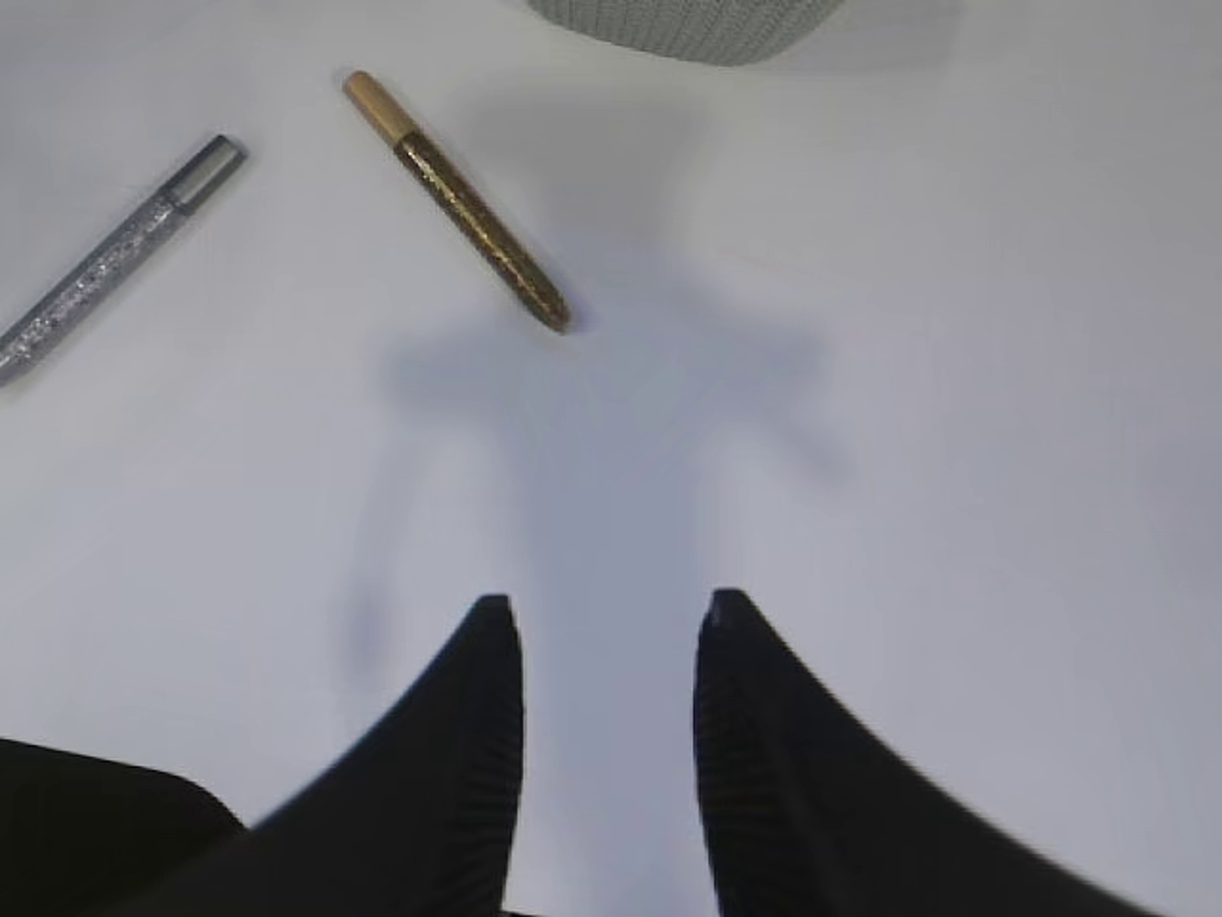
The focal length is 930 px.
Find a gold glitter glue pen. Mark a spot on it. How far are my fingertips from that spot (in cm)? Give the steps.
Where the fingertips would meet: at (606, 620), depth ≈ 12.1 cm
Gold glitter glue pen: at (392, 123), depth ≈ 37.1 cm
Ahead = object depth − fingertip depth = 37.1 − 12.1 = 25.0 cm
Right of the fingertips ≈ -8.7 cm
Down from the fingertips ≈ -14.4 cm
Total distance = √(ahead² + right² + down²) = √(25.0² + (-8.7)² + (-14.4)²) = 30.1 cm
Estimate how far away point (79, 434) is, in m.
0.354
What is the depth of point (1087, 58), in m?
0.422
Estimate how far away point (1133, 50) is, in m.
0.425
